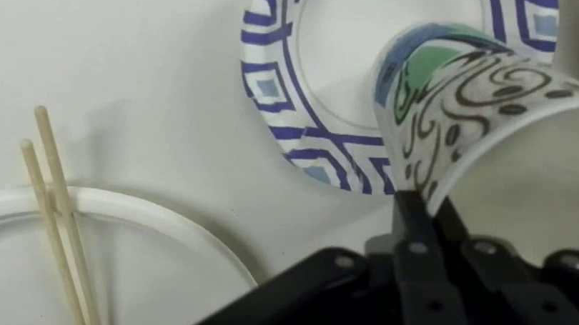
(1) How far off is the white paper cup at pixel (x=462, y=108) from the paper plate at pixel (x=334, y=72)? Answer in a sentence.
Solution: The distance separating the paper plate at pixel (x=334, y=72) and the white paper cup at pixel (x=462, y=108) is roughly 11.7 cm.
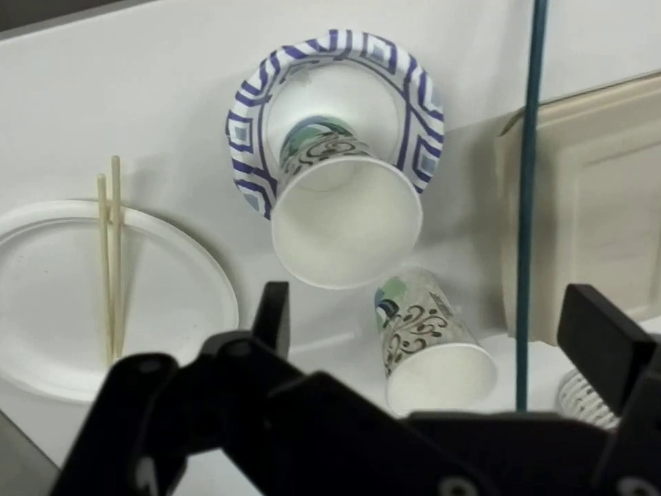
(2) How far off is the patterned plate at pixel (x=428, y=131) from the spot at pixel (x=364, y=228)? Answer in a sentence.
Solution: The distance separating the spot at pixel (x=364, y=228) and the patterned plate at pixel (x=428, y=131) is roughly 9.3 cm.
